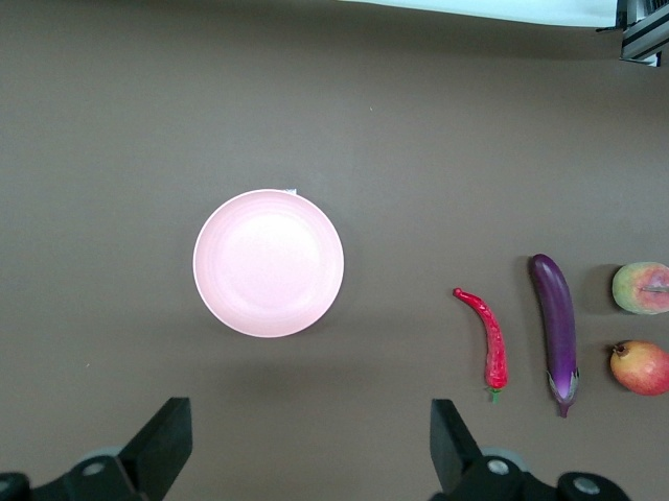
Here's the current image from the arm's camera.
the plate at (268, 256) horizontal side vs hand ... Left.
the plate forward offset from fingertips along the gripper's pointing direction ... 397 mm.
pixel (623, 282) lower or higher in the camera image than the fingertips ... Higher.
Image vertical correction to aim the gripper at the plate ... Up.
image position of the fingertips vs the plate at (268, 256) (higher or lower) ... Lower.
